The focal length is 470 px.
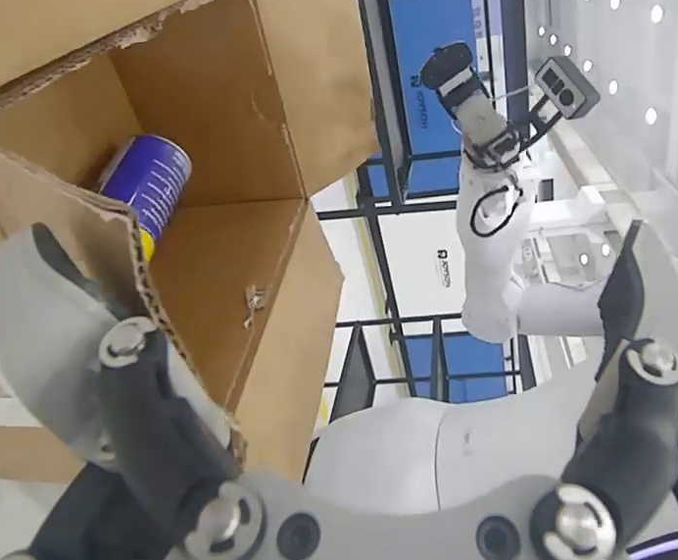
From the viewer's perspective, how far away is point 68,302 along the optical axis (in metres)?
0.088

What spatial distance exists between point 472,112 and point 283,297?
27.0 cm

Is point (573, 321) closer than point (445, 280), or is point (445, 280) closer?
point (573, 321)

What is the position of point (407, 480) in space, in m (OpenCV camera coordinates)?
(0.084, 0.243, 0.604)

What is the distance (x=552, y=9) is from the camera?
17.692 ft

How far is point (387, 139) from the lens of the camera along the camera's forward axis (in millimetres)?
1140

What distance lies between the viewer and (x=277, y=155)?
0.483 meters

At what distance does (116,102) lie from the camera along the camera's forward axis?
448 millimetres

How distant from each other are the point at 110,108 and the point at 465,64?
0.347 metres

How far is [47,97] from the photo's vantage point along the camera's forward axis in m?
0.370

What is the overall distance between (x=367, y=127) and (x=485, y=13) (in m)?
2.779

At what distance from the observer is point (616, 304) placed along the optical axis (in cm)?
10.4

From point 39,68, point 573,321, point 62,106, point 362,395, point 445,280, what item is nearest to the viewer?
point 39,68

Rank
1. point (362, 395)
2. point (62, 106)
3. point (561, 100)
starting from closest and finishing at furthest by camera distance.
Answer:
point (62, 106), point (561, 100), point (362, 395)

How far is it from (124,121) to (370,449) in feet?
1.618

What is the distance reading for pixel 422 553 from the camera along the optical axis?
0.191 ft

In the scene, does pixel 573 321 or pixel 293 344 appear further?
pixel 573 321

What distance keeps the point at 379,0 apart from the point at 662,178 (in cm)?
532.0

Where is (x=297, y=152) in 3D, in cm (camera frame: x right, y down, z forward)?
(-4.4, -13.2, 48.5)

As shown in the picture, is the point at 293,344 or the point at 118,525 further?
the point at 293,344

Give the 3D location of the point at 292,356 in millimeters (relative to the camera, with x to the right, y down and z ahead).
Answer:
(-38, 63, 417)

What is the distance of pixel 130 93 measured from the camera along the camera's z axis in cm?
46.0

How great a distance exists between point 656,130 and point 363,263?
12.850 ft
